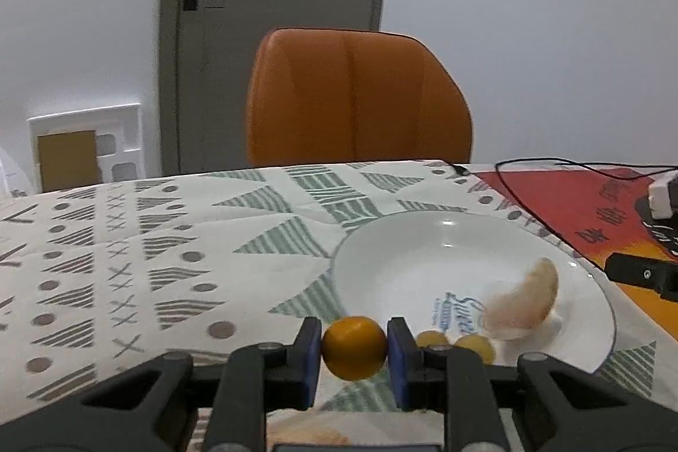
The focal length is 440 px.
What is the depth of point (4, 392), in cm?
18.0
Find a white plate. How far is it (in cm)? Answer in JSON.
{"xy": [424, 267], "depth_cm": 34.9}
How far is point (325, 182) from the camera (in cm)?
50.1
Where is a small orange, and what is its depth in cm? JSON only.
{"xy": [353, 341], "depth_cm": 13.3}
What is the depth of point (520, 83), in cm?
108.4
